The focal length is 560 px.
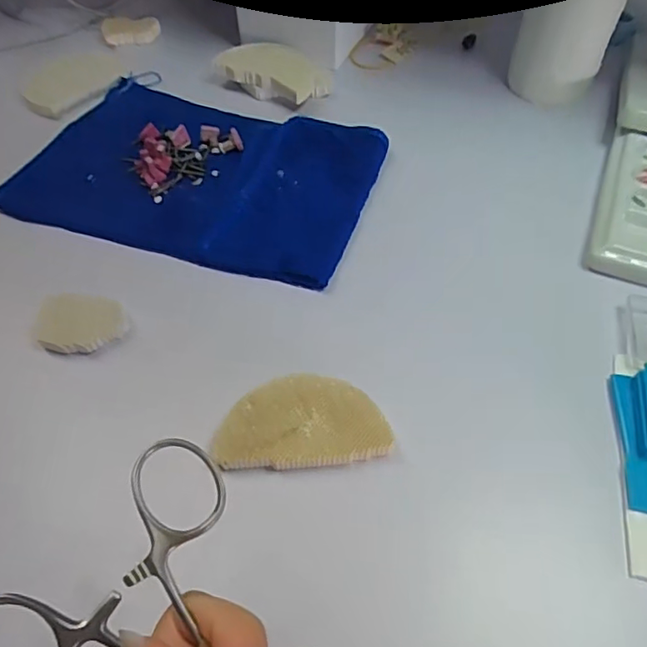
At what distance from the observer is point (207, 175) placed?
1.171 ft

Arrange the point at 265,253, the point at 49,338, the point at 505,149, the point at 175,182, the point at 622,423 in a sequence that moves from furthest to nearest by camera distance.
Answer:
the point at 505,149
the point at 175,182
the point at 265,253
the point at 49,338
the point at 622,423

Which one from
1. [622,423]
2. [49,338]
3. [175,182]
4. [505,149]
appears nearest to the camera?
[622,423]

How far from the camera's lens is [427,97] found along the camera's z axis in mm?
421

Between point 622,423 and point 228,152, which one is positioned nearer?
point 622,423

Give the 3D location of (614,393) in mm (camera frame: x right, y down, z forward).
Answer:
(137, 33, 261)

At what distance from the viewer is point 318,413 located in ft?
0.82

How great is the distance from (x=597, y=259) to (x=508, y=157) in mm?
129

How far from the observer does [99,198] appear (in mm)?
344

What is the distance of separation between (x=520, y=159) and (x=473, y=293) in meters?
0.10

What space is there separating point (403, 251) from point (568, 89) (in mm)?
161

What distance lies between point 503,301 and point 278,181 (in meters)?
0.19

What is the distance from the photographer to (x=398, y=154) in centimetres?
40.5

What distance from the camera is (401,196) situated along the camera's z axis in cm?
40.8

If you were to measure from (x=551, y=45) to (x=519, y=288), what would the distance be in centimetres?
16.8

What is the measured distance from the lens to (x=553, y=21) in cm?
37.4

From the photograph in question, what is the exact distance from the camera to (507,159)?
400 mm

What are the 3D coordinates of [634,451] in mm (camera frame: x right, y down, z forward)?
(136, 56, 242)

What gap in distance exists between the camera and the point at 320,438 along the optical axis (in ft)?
0.79

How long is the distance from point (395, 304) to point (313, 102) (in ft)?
0.53

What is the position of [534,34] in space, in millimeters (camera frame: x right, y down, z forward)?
(146, -200, 385)

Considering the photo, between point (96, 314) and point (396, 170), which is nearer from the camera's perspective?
point (96, 314)
